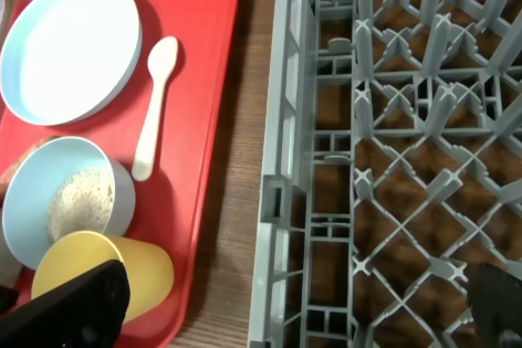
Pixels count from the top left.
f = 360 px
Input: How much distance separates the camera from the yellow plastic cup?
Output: About 10.7 inches
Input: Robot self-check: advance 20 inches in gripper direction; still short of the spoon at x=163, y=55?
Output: No
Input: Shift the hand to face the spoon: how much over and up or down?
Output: Left: 5.7 inches, up: 0.1 inches
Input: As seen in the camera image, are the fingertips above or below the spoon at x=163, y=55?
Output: Below
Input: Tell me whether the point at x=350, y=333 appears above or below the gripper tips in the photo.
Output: Below
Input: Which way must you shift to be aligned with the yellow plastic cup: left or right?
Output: Left
